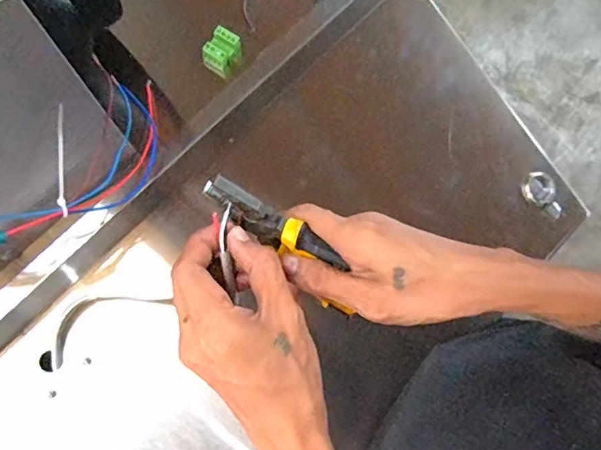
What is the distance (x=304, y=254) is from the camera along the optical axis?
357 millimetres

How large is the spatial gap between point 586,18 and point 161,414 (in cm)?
170.8

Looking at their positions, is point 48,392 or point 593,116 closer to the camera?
point 48,392

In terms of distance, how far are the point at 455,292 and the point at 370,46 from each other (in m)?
0.290

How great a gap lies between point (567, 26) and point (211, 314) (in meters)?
1.706

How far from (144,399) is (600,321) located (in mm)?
373

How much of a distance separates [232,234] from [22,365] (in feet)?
0.820

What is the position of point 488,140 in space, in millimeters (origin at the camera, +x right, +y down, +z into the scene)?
(203, -91, 572)

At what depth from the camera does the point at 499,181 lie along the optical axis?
0.583 m

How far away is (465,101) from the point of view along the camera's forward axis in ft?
1.835

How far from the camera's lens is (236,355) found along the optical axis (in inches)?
11.38

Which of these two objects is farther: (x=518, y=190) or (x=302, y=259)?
(x=518, y=190)

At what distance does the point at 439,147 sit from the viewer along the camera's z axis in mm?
560

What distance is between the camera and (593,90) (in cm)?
154.4

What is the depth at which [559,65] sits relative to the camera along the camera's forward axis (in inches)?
61.67

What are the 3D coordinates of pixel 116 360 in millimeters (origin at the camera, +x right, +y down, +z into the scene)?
(-168, 124, 474)

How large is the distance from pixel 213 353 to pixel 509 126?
439mm

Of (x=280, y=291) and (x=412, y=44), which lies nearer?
(x=280, y=291)

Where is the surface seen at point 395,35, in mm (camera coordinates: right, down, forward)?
(95, -190, 524)

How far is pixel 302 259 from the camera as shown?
1.167 feet

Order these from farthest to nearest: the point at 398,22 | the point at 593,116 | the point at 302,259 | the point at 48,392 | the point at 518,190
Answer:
1. the point at 593,116
2. the point at 518,190
3. the point at 398,22
4. the point at 48,392
5. the point at 302,259

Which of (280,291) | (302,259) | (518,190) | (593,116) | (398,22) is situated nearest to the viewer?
(280,291)

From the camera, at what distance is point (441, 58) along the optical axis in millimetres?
548
